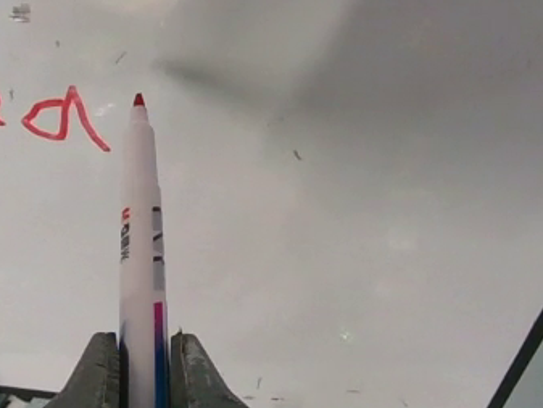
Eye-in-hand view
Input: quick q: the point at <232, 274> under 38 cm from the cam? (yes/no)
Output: yes
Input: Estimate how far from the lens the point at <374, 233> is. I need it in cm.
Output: 23.7 cm
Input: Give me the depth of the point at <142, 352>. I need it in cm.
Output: 12.2 cm
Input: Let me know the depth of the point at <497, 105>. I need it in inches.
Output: 8.1 in
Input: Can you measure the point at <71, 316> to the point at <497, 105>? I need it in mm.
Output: 172 mm
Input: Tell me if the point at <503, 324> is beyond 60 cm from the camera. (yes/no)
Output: no
